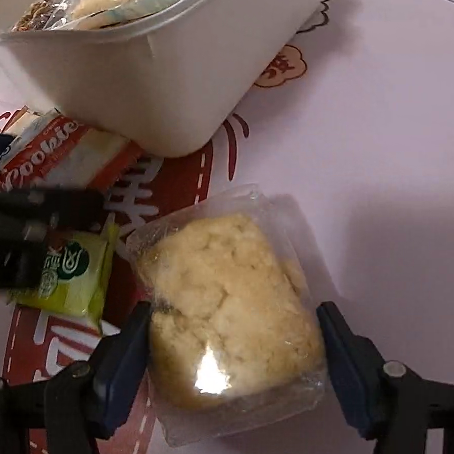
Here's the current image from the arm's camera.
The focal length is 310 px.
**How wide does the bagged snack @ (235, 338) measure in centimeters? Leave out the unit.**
5.4

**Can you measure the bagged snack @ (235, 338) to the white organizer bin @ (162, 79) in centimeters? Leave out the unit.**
9.6

